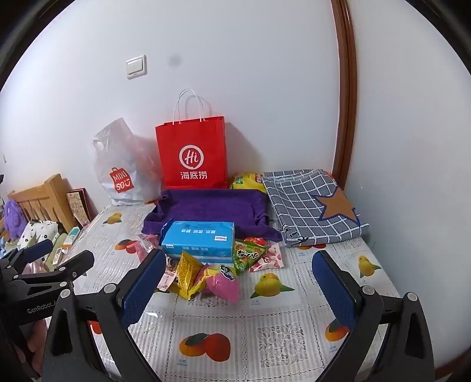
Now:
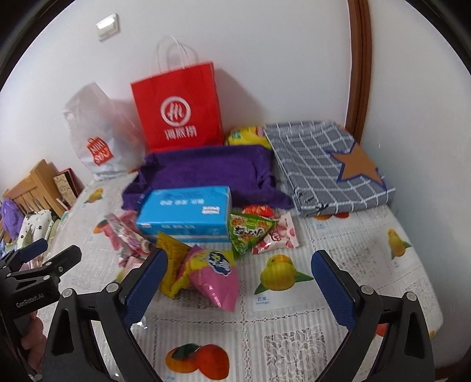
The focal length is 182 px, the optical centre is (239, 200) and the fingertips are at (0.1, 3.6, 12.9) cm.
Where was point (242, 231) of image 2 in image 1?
[242, 253]
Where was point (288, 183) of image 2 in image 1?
[278, 222]
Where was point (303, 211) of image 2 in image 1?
[288, 242]
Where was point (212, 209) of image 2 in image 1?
[221, 237]
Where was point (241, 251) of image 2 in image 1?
[241, 269]
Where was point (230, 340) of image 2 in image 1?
[231, 330]
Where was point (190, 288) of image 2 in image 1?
[204, 291]
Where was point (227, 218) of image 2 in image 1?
[233, 244]
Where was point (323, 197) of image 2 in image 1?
[305, 232]
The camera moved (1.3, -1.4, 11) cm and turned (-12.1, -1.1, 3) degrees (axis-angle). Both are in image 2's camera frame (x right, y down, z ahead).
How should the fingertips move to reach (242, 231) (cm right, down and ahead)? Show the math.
Match in image 1: (242, 253)
Lens distortion: too large to triangulate
Depth by eye: about 25.6 cm
Right of the camera = (x - centre x) * depth / focal length = (242 - 239) * 25.6 / 182 = 0.4 cm
Down from the camera = (y - centre y) * depth / focal length = (231 - 200) * 25.6 / 182 = 4.4 cm
Offset = (right, down, depth) - fingertips = (0.4, 4.4, 25.6) - (0.1, 3.6, 12.9) = (0.3, 0.8, 12.7) cm
Would the fingertips close on that exact spot? no
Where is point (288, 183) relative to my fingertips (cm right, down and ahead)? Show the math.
Match in image 1: (278, 222)
Lens distortion: small
Corrected for the turn = (278, 222) rotated by (12.1, 1.1, -3) degrees = (282, 181)
Shift in x = 282 - 288 = -6 px, too small to triangulate
Depth by eye: about 36.1 cm
Right of the camera: about 10.2 cm
Down from the camera: about -3.3 cm
Offset = (right, down, depth) - fingertips = (10.2, -3.3, 36.1) - (0.1, 3.6, 12.9) = (10.1, -6.9, 23.2) cm
Would the fingertips close on that exact spot? no
